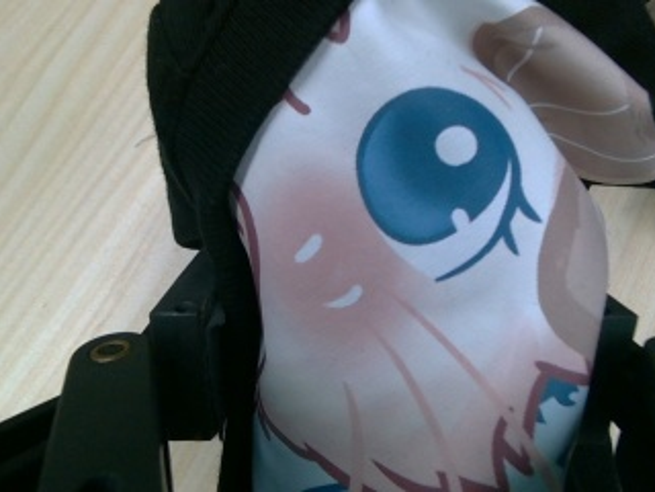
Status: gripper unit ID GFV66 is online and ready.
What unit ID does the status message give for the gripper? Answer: It's GFV66.
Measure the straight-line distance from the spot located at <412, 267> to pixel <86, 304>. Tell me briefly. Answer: Roughly 161 millimeters.
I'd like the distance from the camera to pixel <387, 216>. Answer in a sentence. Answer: It's 57 millimeters away.
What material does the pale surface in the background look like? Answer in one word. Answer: Wood
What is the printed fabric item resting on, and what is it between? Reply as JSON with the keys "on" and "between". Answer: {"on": "light wooden surface", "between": "black gripper jaws"}
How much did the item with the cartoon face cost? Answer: I can't tell its price from the photo.
